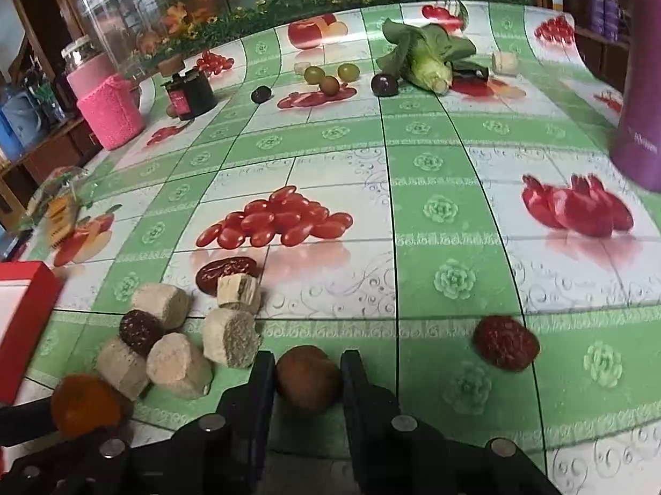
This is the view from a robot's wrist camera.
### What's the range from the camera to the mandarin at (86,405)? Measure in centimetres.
I'd estimate 11.2 centimetres.

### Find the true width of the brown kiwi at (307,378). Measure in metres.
0.027 metres or so.

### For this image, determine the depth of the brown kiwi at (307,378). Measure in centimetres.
11.1 centimetres from the camera.

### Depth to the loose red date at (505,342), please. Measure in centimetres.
That's 10.3 centimetres.

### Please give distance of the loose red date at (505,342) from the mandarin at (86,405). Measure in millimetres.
Roughly 170 millimetres.

